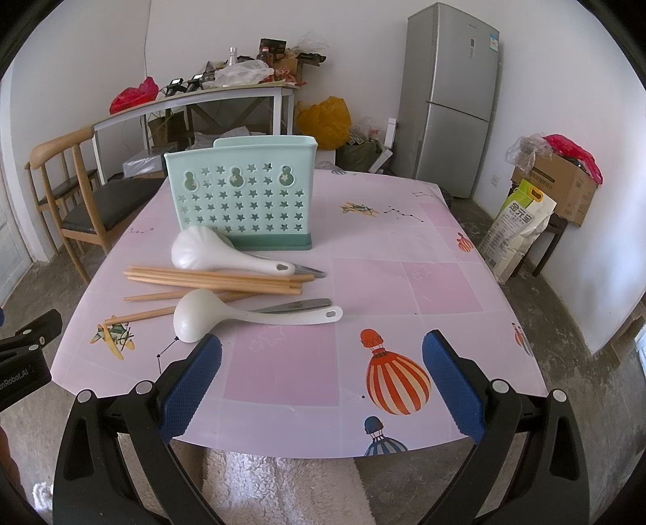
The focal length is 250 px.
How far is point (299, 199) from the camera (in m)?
0.29
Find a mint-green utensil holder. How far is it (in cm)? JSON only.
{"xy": [242, 198], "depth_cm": 27.7}
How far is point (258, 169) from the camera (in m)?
0.26
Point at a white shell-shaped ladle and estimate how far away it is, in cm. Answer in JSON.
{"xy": [210, 254], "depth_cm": 27.5}
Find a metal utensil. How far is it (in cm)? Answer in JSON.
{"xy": [298, 306], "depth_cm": 25.4}
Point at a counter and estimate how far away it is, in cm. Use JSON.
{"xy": [436, 282], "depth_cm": 29.9}
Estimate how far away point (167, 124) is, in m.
1.39
